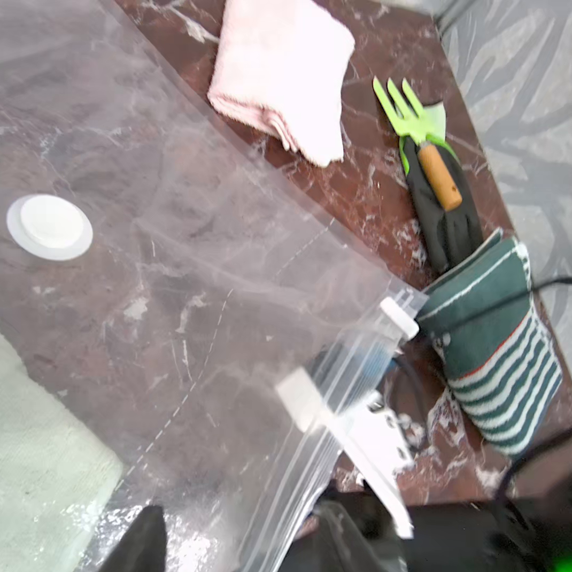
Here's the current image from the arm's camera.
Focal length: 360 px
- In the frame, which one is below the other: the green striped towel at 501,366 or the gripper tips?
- the gripper tips
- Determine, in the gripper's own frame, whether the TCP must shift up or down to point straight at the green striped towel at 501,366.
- down
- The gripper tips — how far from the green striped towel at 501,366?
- 40.8 cm
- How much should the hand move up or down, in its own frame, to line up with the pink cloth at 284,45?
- up 15.7 cm
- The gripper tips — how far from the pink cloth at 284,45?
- 42.5 cm
